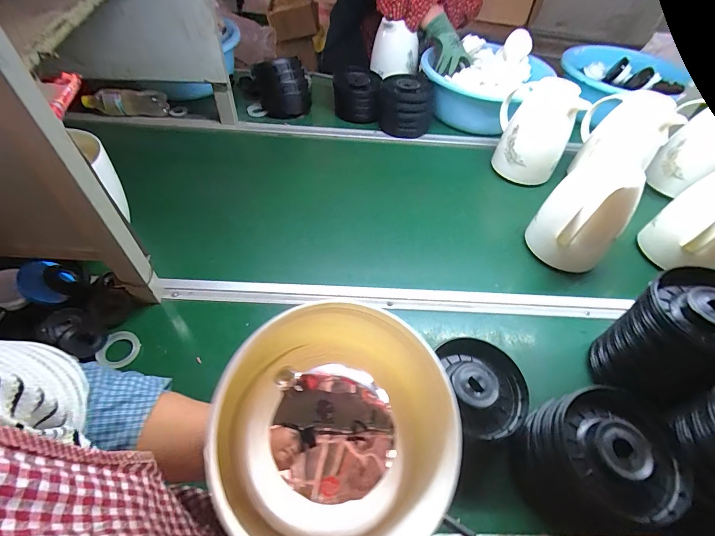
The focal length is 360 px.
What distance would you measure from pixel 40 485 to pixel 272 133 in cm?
80.6

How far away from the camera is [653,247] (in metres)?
0.714

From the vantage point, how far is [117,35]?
0.648m

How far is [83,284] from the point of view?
580mm

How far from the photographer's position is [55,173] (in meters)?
0.425

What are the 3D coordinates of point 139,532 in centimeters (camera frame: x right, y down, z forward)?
(-13.6, 16.6, 22.4)

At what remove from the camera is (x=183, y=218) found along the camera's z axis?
81.0 centimetres

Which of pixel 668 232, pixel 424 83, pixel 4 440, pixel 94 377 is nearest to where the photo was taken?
pixel 4 440

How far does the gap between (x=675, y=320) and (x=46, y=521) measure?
644mm

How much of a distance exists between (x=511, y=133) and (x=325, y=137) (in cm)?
42.6

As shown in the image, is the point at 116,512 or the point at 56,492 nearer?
the point at 56,492

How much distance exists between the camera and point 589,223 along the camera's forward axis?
1.959 ft

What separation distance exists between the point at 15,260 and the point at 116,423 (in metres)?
0.407

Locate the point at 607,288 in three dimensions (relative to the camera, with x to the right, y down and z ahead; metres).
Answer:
(0.517, 0.043, 0.744)

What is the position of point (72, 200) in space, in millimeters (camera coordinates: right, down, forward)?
(-369, -88, 467)

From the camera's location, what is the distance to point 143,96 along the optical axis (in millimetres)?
791

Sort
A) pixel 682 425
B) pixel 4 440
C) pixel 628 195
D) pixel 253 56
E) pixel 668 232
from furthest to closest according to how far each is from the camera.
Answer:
pixel 253 56 > pixel 668 232 > pixel 628 195 > pixel 682 425 > pixel 4 440

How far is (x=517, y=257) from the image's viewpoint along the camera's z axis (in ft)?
2.565

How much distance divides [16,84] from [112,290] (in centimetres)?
33.3

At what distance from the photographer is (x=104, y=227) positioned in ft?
1.673

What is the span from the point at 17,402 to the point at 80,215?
0.348 metres

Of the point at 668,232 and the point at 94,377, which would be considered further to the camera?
the point at 668,232

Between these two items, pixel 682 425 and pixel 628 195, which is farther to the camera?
pixel 628 195
